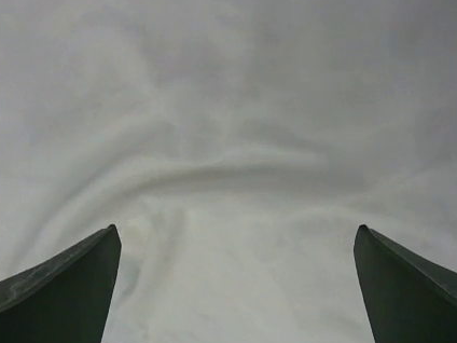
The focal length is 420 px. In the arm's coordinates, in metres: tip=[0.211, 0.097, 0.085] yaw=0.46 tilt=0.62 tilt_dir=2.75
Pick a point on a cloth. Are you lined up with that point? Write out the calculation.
Cloth: pixel (236, 91)
Spot straight below the gripper: (300, 164)
Offset right in the image ≈ -0.035 m
Offset up in the image ≈ 0.034 m
Image right, in the arm's axes = (cos(yaw), sin(yaw)) = (cos(0.46), sin(0.46)) = (0.896, 0.444)
Image up, in the arm's axes = (-sin(yaw), cos(yaw)) = (-0.444, 0.896)
Move = offset right × image right + offset up × image up = -0.035 × (0.896, 0.444) + 0.034 × (-0.444, 0.896) = (-0.046, 0.015) m
Goal = tip + move = (0.211, 0.097) + (-0.046, 0.015) = (0.165, 0.112) m
Length of the move = √((-0.046)² + 0.015²) = 0.048 m
Lined up (within 0.02 m)? 0.048 ≥ 0.02, so no
